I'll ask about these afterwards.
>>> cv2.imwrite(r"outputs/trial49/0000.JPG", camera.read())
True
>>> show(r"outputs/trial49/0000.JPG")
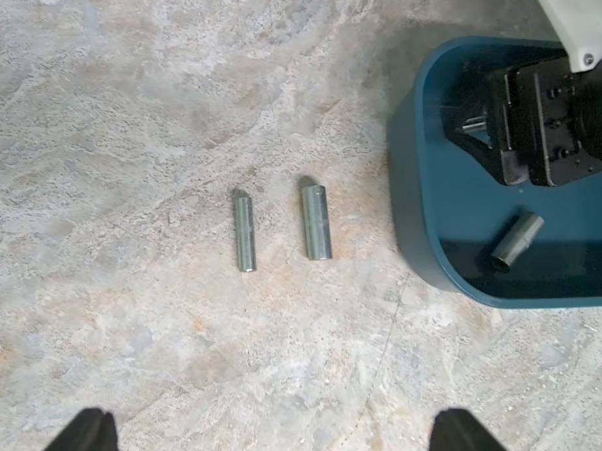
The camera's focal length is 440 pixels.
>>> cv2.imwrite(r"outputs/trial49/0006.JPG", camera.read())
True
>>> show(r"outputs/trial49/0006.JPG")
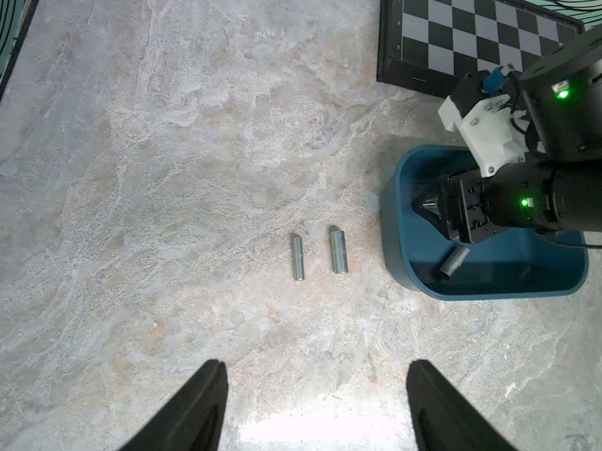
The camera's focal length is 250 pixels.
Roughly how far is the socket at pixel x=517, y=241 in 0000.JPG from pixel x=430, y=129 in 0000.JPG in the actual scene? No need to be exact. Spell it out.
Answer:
Ten centimetres
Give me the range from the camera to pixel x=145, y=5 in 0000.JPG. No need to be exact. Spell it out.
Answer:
Thirty centimetres
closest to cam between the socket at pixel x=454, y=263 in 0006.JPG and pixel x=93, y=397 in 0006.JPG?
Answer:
Pixel x=93, y=397 in 0006.JPG
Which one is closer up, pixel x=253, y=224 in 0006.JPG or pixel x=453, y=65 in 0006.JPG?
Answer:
Pixel x=253, y=224 in 0006.JPG
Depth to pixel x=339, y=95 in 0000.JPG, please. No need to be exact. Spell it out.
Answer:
Thirty-three centimetres
